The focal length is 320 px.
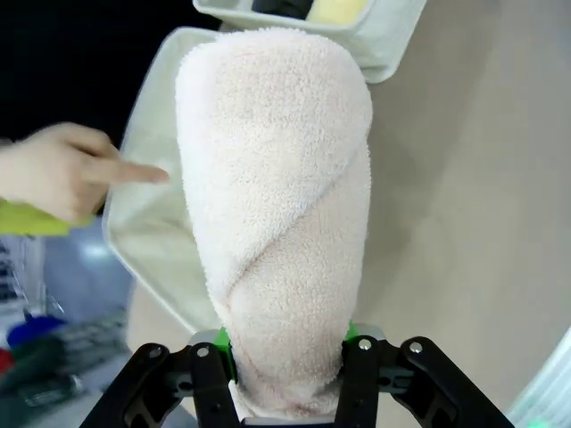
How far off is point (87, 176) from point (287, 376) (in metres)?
0.25

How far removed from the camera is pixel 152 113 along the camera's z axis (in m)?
0.35

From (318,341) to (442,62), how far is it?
12.70 inches

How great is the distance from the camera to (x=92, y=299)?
214.3 cm

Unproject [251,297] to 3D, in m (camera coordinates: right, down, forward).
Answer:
(-0.010, 0.025, 0.100)

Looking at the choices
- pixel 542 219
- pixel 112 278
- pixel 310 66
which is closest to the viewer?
pixel 310 66

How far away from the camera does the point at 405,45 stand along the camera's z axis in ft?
1.00

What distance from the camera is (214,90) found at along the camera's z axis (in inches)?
3.24

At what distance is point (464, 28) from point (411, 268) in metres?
0.28

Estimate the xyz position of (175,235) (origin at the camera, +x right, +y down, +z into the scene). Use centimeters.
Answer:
(-15.2, 2.3, 43.7)

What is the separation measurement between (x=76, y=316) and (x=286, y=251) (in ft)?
9.83

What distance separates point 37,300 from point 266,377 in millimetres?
4121

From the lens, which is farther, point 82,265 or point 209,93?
point 82,265

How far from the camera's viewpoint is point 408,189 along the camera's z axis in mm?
320

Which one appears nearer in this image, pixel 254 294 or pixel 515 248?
pixel 254 294

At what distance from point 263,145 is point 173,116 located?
0.33 metres

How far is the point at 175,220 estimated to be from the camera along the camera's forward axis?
45.0cm

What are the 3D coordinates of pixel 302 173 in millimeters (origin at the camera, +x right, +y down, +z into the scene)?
(5, -13, 87)

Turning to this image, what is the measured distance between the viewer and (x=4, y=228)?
1.11m

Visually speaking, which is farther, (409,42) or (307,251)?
(409,42)

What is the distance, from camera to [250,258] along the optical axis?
9.6 cm

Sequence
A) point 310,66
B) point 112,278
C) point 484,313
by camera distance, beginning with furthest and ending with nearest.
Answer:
point 112,278, point 484,313, point 310,66

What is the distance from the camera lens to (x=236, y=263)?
0.318ft
